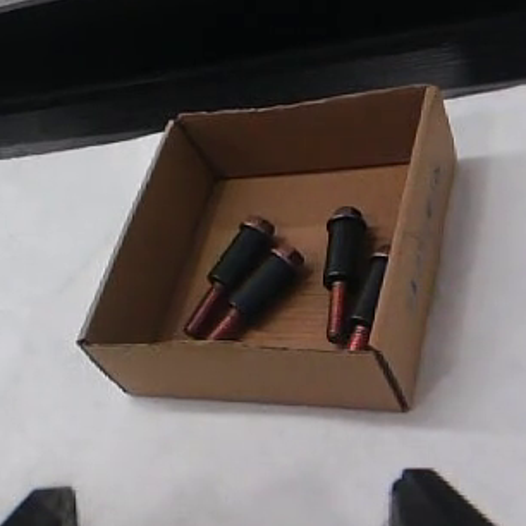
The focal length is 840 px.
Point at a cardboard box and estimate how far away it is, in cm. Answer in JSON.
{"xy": [404, 286], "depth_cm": 35.3}
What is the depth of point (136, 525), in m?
0.375
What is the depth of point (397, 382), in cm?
34.1
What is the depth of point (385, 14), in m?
0.531
